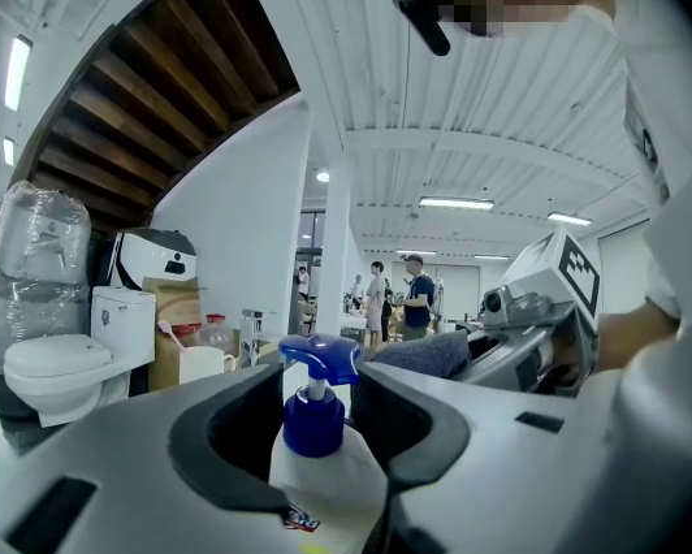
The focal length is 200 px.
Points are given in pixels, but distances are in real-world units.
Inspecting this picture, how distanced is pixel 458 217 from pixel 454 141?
230.1 centimetres

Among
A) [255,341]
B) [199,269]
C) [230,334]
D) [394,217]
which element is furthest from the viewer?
[394,217]

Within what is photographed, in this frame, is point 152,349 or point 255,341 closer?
point 255,341

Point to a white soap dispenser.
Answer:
(325, 477)

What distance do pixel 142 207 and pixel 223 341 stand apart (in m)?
1.686

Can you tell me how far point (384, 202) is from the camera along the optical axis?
3553 millimetres

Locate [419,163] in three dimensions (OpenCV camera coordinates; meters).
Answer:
(1.022, -1.509, 2.378)

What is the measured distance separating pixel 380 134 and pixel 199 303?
7.547 feet

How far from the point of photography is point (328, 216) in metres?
2.130

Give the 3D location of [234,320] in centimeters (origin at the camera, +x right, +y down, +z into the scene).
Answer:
(-74.9, 30.6, 119.4)

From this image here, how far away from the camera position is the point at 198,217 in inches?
52.06

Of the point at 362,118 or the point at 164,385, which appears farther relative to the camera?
the point at 362,118

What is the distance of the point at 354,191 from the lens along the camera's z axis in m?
3.247

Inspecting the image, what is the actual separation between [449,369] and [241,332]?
0.498 meters

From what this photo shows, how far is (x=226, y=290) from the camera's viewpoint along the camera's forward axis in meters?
1.222

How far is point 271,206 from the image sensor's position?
127.6cm

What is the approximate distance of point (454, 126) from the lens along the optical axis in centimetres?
168.1

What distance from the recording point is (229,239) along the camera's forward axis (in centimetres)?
126.8
